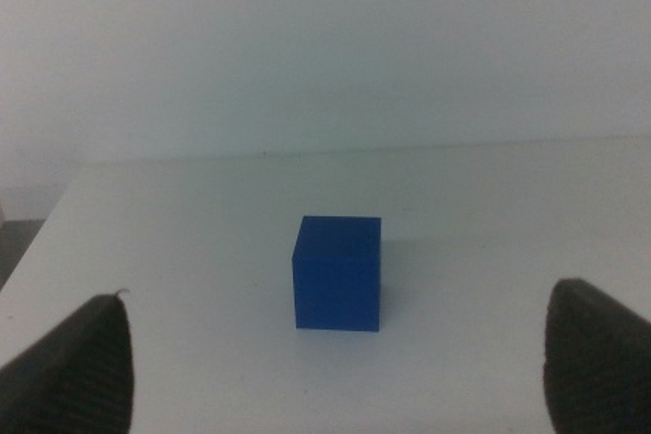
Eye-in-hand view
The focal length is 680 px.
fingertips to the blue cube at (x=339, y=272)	278 mm
